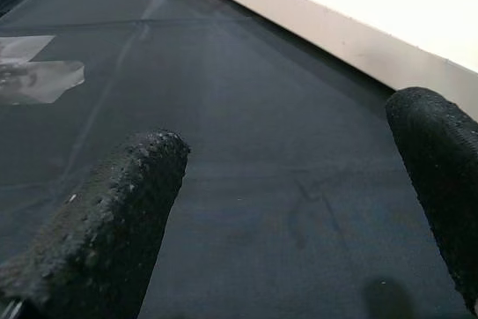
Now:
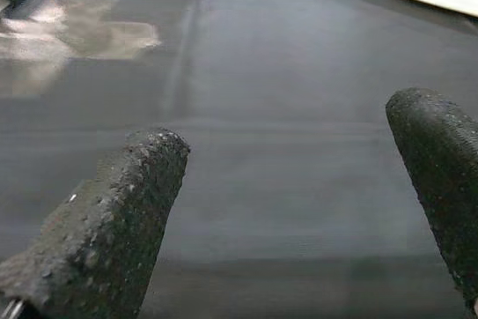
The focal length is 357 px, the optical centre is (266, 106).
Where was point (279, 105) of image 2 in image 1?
hidden
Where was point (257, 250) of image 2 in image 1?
out of view
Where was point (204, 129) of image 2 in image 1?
hidden
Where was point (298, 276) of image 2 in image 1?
out of view
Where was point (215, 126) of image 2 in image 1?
hidden
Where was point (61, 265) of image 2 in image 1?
on the gripper
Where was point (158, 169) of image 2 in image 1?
on the gripper
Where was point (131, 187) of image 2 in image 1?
on the gripper
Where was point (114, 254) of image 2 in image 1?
on the gripper
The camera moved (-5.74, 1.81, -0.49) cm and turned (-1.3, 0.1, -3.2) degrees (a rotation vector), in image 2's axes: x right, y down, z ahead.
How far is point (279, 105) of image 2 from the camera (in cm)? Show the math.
Same point in image 1: hidden, so can't triangulate
Depth ≈ 22.6 cm
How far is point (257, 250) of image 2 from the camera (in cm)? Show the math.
Same point in image 1: out of view, so can't triangulate
Depth ≈ 15.0 cm
